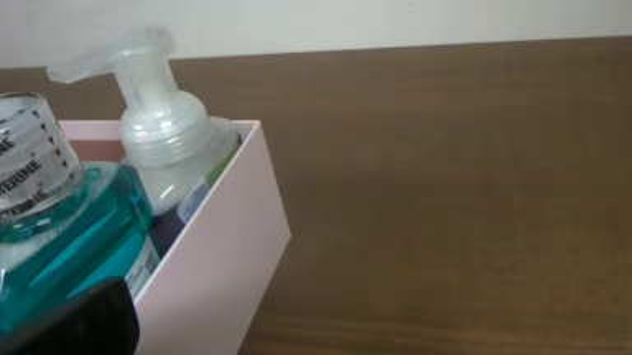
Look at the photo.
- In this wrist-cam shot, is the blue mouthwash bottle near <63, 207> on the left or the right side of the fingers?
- Left.
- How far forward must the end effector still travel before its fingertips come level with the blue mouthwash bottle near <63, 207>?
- 3.2 in.
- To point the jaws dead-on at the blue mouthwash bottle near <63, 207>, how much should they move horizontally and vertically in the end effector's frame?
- 4.5 in to the left, then 1.5 in down.
